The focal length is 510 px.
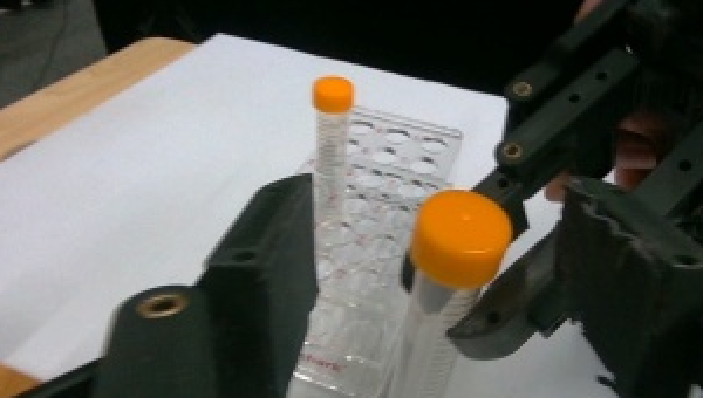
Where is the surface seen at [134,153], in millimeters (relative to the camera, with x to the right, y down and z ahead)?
(-169, -36, 414)

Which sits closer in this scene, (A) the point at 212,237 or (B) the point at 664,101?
(B) the point at 664,101

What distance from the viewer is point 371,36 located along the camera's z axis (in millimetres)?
1103

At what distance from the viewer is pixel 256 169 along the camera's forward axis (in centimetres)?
40.3

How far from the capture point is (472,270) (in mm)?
107

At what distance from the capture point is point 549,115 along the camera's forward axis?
0.148 meters

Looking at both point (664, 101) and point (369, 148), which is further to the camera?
point (369, 148)

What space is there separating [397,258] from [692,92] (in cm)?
14.1

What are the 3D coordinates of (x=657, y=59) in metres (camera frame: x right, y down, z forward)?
(0.091, -0.042, 0.145)

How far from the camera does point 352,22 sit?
1.110m

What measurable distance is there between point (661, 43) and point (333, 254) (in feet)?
0.517

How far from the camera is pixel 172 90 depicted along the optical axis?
1.626 ft

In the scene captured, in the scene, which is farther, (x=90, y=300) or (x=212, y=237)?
(x=212, y=237)

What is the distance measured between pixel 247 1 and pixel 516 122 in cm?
124.3

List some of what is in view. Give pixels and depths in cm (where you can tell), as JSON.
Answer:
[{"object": "clear plastic rack", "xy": [392, 167]}, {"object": "orange cap", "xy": [460, 237], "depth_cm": 10.8}]

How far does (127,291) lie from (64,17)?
2.316 metres

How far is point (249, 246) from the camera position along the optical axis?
81 mm

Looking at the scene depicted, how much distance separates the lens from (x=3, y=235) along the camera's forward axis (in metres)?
0.341
